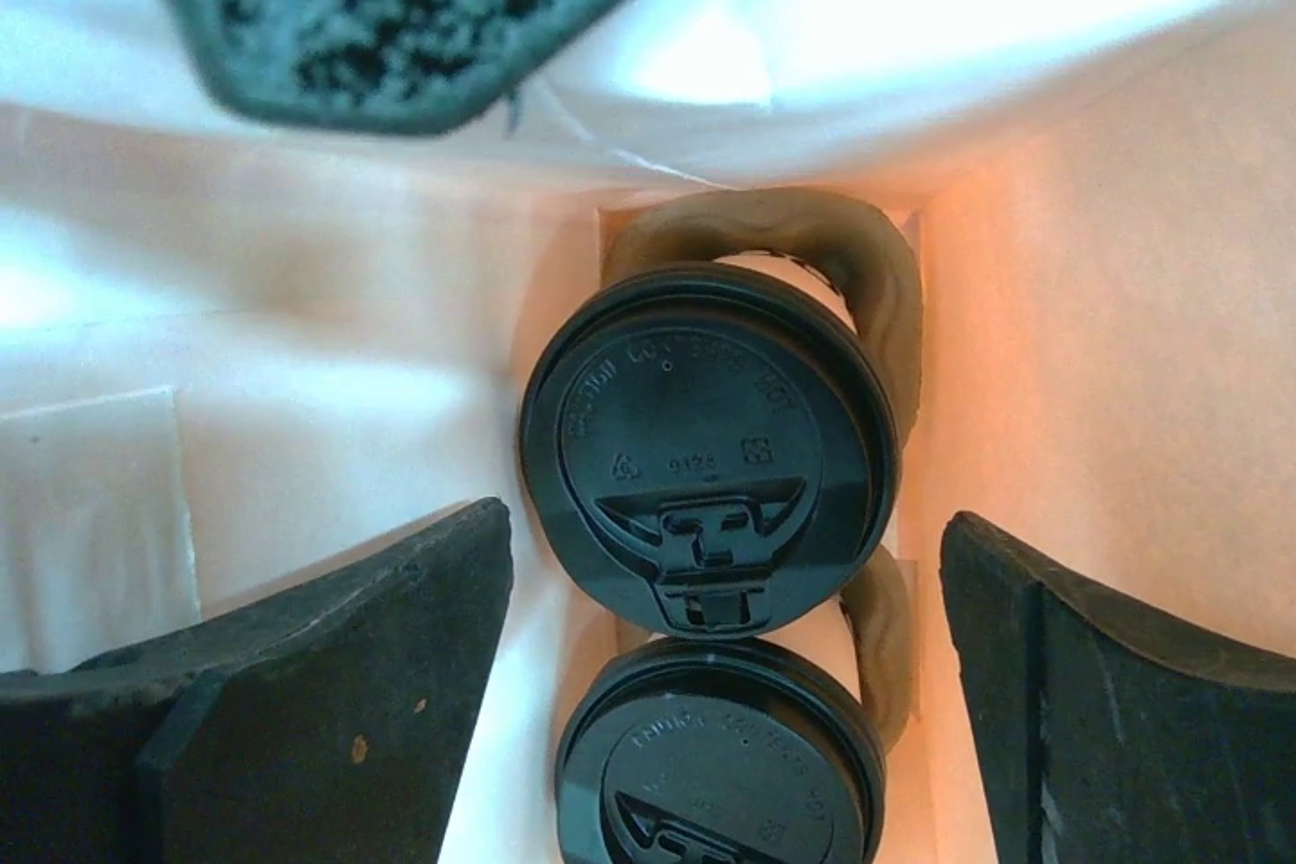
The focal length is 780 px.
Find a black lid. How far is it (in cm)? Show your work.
Location: (713, 458)
Opposite edges: (618, 282), (796, 616)
Span in the image = sqrt((796 - 618)**2 + (616 - 282)**2) = 378 px
True span ~ 6.8 cm
Distance = focal length * true span / span in the image = 780 * 6.8 / 378 = 14.0 cm
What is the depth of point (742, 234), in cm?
18.0
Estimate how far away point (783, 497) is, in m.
0.137
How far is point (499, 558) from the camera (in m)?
0.141
